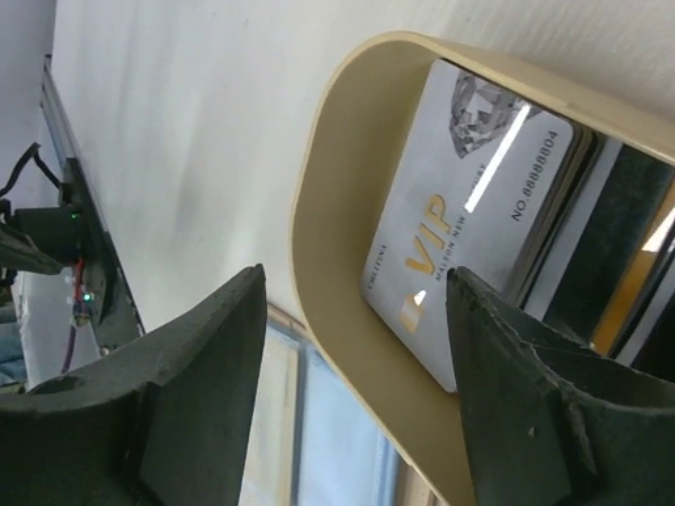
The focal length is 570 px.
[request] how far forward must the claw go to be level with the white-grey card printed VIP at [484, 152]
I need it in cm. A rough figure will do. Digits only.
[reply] 3
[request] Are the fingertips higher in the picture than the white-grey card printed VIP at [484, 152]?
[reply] no
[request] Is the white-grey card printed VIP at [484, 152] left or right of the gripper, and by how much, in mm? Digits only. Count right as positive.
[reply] +36
